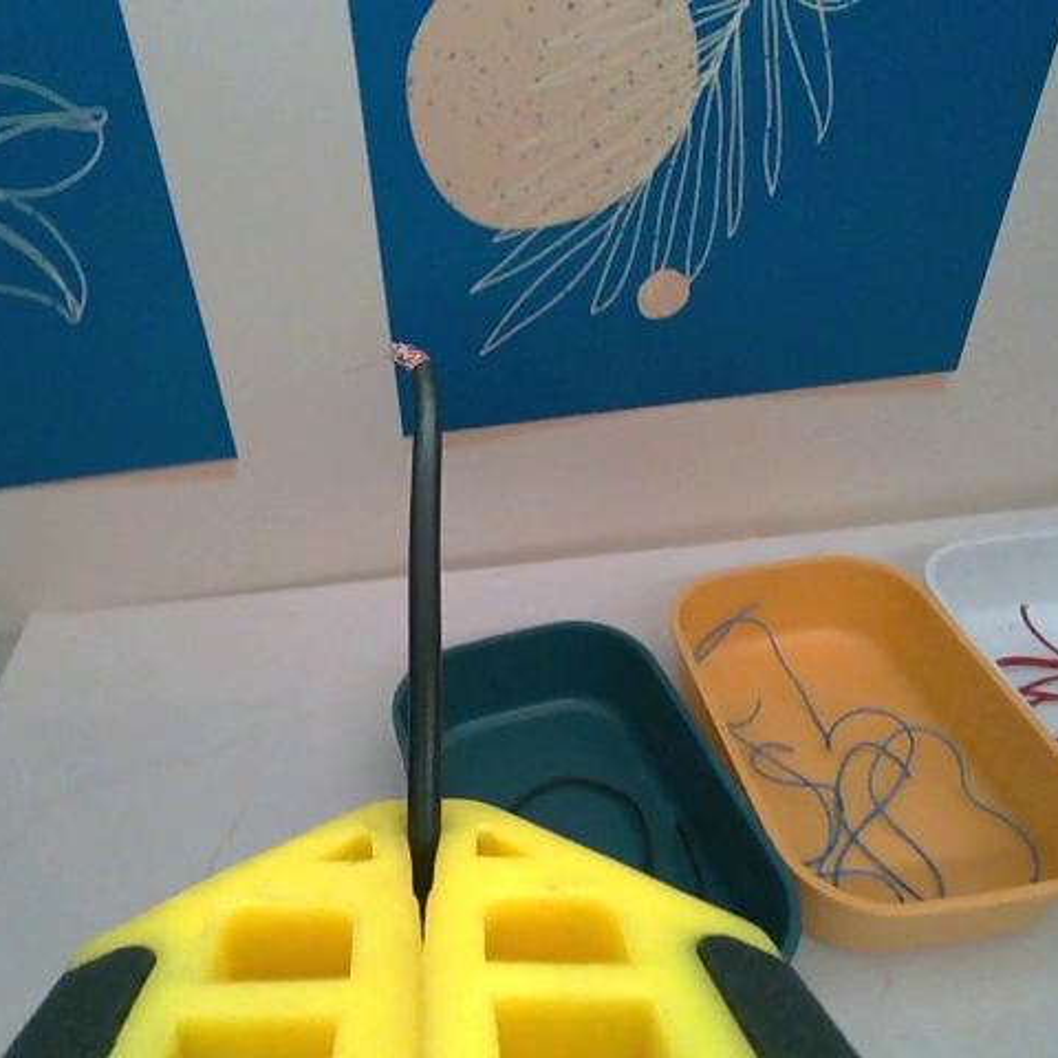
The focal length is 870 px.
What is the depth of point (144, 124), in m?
0.503
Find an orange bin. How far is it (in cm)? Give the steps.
Position in the image: (929, 816)
Opposite edges: (799, 560), (989, 933)
Span in pixels = √((989 - 799)² + (933 - 560)²) = 419 px
Physical span ≈ 24.2 cm
Distance from the camera = focal length · physical span / span in pixels = 870 · 24.2 / 419 = 50.2 cm
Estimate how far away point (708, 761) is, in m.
0.469
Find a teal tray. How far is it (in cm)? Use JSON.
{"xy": [571, 732], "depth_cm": 56.6}
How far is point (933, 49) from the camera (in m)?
0.508
